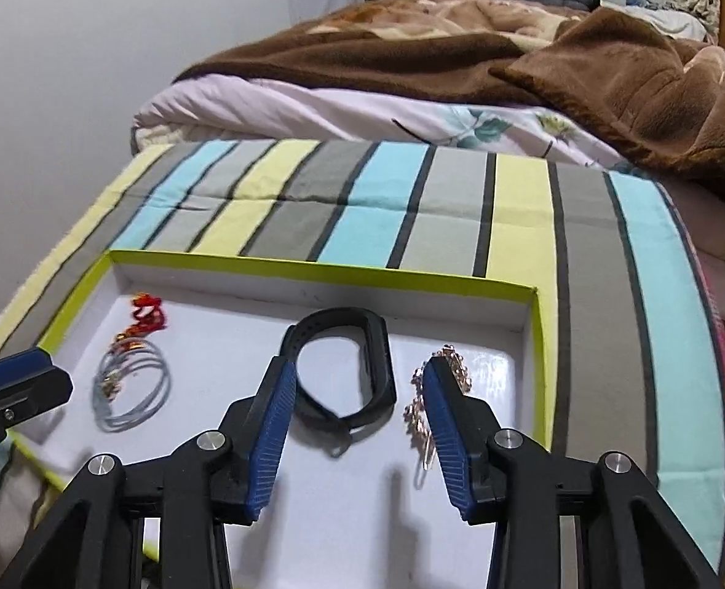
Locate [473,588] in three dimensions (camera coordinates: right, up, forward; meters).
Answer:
(0.044, -0.118, 0.112)

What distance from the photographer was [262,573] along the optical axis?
0.124 m

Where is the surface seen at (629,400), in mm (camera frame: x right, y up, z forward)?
(132, -54, 148)

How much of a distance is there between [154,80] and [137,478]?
4.840 feet

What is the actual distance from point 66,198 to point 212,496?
4.442ft

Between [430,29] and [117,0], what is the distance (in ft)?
3.515

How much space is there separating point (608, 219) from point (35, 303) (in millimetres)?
484

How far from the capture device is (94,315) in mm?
221

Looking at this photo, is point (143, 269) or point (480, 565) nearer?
point (480, 565)

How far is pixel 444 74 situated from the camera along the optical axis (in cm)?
54.3

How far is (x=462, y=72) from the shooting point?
1.754 ft

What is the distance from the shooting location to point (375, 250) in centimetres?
23.7

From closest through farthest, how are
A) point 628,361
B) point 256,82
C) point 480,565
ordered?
1. point 480,565
2. point 628,361
3. point 256,82

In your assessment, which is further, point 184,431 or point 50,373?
point 184,431

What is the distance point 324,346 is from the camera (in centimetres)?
19.4

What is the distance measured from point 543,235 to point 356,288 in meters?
0.132

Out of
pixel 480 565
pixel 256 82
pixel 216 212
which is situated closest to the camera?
pixel 480 565

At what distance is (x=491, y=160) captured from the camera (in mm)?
284

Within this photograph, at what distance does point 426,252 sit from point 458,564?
17.4 cm

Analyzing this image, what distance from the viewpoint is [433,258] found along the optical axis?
22.6 centimetres

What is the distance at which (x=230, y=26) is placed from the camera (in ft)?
4.036

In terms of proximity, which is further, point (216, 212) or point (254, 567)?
point (216, 212)

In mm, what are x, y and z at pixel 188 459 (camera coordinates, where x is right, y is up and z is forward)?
(-37, -36, 70)
